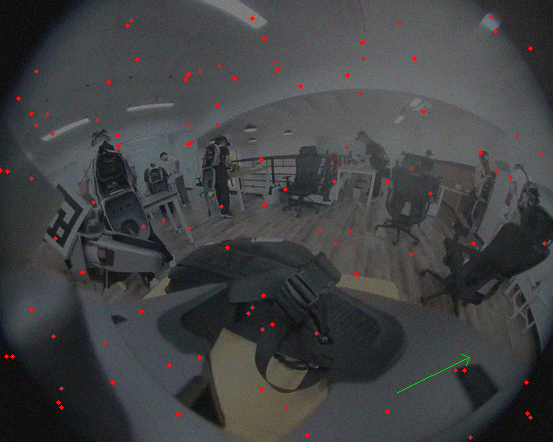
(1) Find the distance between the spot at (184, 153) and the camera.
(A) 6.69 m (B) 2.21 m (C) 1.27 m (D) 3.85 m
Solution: D
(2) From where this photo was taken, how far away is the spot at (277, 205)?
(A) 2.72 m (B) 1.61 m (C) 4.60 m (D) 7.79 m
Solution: A
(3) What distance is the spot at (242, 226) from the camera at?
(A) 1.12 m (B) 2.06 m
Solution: B
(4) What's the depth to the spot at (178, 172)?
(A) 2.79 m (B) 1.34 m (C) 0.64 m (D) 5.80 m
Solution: A
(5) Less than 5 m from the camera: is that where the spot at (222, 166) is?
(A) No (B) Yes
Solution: B
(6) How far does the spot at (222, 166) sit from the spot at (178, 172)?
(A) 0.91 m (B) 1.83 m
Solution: B
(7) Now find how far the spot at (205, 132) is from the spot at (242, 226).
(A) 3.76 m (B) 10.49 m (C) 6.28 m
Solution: A
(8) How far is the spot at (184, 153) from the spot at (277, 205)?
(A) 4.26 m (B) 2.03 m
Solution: A
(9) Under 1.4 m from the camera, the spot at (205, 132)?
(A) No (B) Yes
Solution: A
